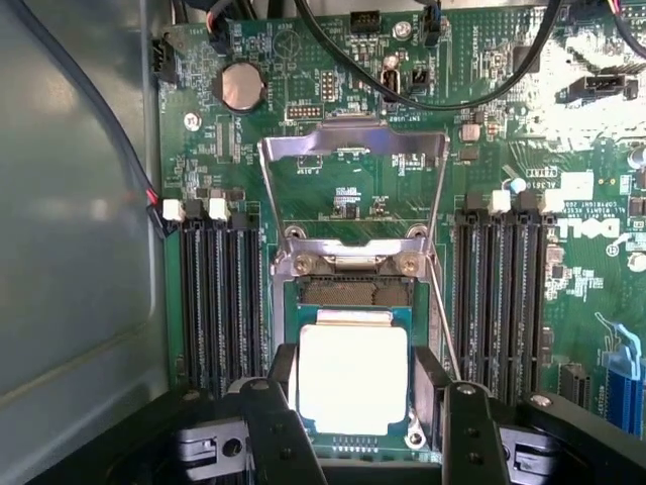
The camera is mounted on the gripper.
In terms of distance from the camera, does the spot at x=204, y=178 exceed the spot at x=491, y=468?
yes
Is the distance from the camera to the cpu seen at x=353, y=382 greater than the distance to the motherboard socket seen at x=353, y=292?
no
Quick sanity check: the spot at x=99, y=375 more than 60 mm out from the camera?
yes
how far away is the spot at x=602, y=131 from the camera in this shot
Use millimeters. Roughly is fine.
167 mm
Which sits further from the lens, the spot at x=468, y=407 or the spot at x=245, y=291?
the spot at x=245, y=291
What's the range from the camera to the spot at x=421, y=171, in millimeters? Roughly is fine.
176 mm
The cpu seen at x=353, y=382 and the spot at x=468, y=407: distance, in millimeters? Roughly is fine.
53 mm
